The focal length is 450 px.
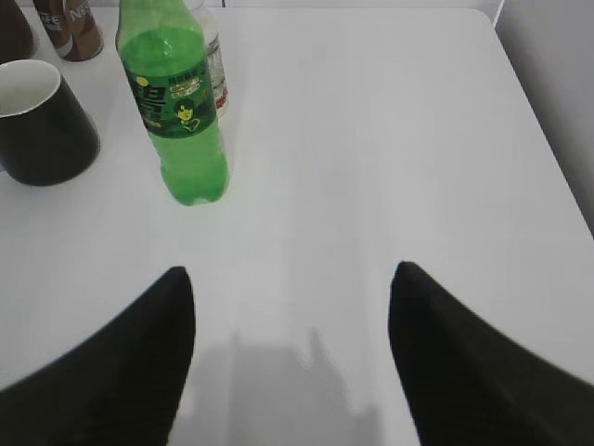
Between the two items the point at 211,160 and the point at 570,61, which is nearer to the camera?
the point at 211,160

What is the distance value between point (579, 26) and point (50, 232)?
54.3 cm

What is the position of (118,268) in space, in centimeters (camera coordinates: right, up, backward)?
(-14.5, -5.0, -36.6)

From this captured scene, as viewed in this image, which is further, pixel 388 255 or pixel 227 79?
pixel 227 79

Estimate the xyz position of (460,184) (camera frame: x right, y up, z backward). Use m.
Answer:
(0.147, 0.020, -0.415)

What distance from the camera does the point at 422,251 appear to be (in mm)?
374

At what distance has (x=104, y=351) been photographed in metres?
0.080

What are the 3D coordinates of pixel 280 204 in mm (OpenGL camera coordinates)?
(-16, 1, -405)

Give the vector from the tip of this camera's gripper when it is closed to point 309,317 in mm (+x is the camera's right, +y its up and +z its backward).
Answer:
(9, -58, -219)

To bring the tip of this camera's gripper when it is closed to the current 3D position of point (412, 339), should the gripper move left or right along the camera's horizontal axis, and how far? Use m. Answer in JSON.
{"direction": "right", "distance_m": 0.027}

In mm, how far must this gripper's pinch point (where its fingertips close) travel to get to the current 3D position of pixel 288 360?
217

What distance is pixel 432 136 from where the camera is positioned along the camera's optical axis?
45.3cm

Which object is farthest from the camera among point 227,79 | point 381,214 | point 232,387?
point 227,79

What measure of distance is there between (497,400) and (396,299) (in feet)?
0.162

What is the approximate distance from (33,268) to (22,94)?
15.2 centimetres

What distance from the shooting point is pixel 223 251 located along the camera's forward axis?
376 millimetres

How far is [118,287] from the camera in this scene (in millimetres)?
357

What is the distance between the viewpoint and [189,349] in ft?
0.380

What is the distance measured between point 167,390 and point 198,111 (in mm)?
238

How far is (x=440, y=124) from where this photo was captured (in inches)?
18.25

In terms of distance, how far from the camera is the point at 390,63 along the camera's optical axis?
0.525 m

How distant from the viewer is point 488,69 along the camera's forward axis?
1.688 ft

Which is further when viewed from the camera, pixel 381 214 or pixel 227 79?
pixel 227 79

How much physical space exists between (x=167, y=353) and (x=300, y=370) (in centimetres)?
23.6

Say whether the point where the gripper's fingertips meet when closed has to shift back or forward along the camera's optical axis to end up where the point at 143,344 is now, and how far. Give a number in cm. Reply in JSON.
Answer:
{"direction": "back", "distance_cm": 3.6}

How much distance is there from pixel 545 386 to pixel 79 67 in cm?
57.3

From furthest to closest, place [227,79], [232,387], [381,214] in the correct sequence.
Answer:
1. [227,79]
2. [381,214]
3. [232,387]
